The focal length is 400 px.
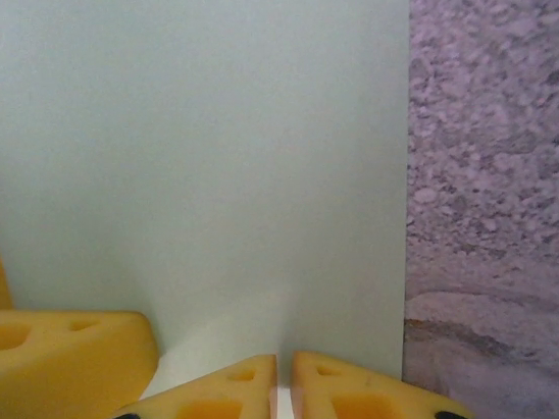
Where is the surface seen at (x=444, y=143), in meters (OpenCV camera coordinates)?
(0.025, -0.010, 0.061)

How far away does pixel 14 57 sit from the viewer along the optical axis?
0.092 metres

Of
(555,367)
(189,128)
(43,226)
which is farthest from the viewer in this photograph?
(43,226)

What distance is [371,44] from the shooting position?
0.063 meters

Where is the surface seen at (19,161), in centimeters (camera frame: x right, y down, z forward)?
(-6.5, -1.2, 10.0)

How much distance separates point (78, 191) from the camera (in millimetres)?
98

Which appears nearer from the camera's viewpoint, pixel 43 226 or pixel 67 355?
pixel 67 355

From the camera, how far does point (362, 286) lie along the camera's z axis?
0.076 metres

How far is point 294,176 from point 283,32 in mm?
25

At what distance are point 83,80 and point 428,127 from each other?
0.073 metres

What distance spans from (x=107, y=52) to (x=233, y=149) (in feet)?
0.112

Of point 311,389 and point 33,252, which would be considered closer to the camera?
point 311,389

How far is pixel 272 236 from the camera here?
0.082 meters

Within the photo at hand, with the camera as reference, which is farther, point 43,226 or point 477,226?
point 43,226

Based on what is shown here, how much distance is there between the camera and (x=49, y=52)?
89 mm

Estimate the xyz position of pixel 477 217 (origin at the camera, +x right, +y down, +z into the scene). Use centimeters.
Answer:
(3.1, 0.1, 6.1)

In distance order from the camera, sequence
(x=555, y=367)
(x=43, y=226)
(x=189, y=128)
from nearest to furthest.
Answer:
(x=555, y=367) → (x=189, y=128) → (x=43, y=226)

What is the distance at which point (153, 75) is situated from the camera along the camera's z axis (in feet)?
0.268

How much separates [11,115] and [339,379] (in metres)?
0.097

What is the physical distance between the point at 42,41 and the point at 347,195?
2.95 inches

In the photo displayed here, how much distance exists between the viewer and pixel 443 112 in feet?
0.198

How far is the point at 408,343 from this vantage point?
2.91 inches
